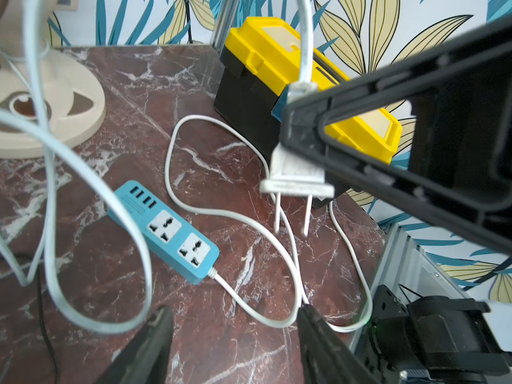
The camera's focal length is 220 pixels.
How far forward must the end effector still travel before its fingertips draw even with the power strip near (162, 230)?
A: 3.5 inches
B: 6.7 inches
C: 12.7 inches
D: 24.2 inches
B: 6.7 inches
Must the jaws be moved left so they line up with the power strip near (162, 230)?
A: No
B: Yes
B: Yes
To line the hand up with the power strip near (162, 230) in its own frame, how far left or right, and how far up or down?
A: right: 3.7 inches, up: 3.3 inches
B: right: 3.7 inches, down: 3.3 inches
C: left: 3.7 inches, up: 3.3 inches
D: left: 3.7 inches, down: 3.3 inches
D: left: 3.7 inches, down: 3.3 inches
